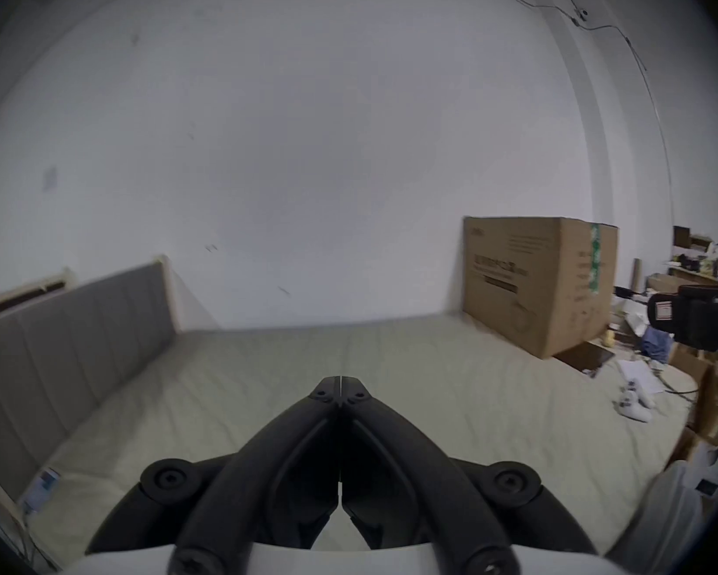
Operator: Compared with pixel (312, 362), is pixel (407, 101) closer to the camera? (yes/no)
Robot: no
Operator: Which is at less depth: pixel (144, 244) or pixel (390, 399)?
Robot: pixel (390, 399)
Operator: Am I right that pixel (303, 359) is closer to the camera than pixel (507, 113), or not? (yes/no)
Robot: yes
